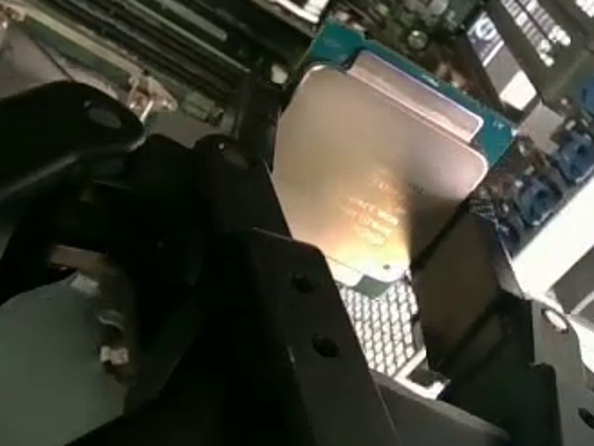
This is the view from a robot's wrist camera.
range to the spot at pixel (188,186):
0.113 m
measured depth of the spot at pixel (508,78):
0.258 m
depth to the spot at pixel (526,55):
0.252 m
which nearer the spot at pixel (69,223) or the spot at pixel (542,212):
the spot at pixel (69,223)
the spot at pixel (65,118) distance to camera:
0.102 m
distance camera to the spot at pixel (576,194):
0.196 m
